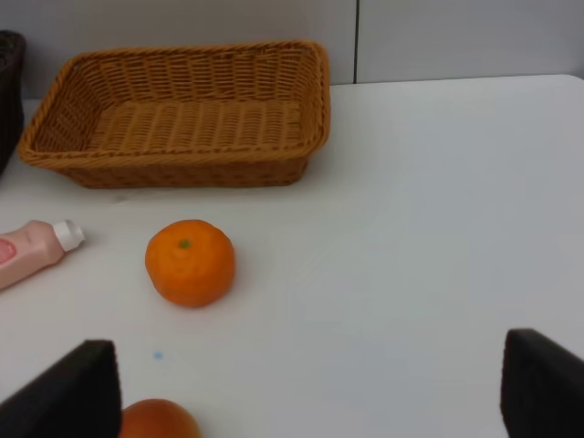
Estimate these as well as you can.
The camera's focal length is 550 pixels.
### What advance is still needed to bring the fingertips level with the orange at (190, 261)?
27.9 centimeters

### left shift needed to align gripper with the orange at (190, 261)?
yes

